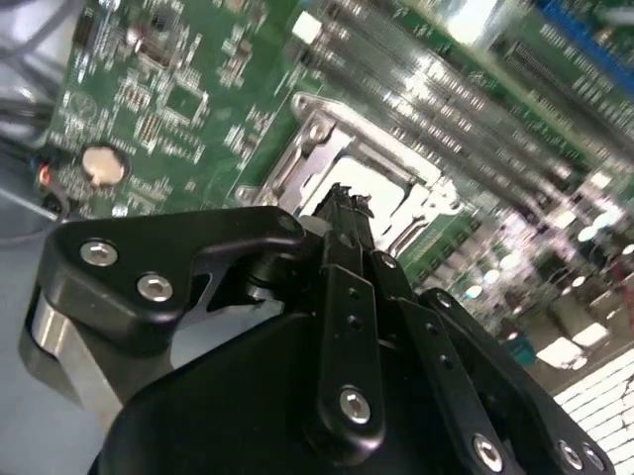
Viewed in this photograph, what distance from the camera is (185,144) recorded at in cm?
19.1

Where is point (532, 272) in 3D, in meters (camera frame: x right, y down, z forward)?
(0.126, 0.021, 0.226)

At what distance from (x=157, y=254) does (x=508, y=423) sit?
8.4 centimetres

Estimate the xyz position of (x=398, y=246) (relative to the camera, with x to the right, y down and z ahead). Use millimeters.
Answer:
(45, 6, 214)

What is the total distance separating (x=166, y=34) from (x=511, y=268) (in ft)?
0.699

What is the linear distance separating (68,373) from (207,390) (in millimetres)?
30

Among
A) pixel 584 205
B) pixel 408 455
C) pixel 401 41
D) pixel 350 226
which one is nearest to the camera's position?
pixel 408 455

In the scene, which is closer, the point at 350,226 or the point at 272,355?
the point at 272,355

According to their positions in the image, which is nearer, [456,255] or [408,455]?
[408,455]

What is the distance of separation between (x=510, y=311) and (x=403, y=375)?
189 millimetres

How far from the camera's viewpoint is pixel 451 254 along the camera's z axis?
0.217m

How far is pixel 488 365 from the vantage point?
97mm

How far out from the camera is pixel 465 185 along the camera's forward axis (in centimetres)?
19.8

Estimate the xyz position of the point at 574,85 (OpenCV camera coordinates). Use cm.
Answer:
(11.4, -6.6, 17.1)

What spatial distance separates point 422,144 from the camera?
0.611 feet

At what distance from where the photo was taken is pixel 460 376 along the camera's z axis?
0.080 m

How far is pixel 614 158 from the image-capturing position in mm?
185

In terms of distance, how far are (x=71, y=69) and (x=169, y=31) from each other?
50 mm

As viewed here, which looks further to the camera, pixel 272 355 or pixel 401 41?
pixel 401 41

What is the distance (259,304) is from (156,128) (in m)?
0.122

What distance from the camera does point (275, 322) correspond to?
8.3 cm

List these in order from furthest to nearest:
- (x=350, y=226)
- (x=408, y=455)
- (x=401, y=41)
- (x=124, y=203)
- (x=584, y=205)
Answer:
(x=124, y=203) → (x=584, y=205) → (x=401, y=41) → (x=350, y=226) → (x=408, y=455)

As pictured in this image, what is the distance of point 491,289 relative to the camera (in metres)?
0.234
